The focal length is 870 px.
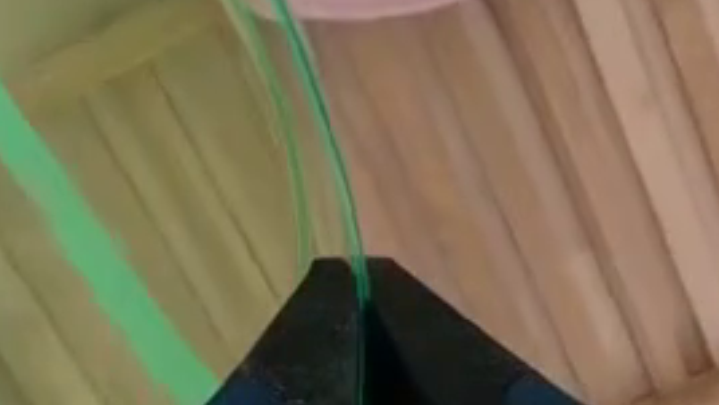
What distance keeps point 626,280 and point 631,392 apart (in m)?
0.050

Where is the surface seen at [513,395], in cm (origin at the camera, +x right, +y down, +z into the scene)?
(1.2, 1.5, 7.2)

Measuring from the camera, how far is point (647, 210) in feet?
1.086

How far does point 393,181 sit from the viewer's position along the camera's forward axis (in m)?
0.318

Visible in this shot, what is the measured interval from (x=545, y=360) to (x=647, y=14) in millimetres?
135

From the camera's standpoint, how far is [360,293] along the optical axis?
0.095 metres

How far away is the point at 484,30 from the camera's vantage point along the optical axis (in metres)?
0.308

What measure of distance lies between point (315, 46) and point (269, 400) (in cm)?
24.6

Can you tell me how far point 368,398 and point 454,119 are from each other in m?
0.232

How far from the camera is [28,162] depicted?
0.177m

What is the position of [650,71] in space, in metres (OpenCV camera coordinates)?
(0.102, -0.047, 0.315)

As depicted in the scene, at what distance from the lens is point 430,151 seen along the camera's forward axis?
0.315m

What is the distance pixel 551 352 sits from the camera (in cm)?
35.0

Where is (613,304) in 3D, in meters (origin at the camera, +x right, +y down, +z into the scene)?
(0.095, 0.038, 0.341)

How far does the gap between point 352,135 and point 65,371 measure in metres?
0.155

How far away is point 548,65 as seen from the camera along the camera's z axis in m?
0.310

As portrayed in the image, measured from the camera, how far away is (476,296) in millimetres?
332
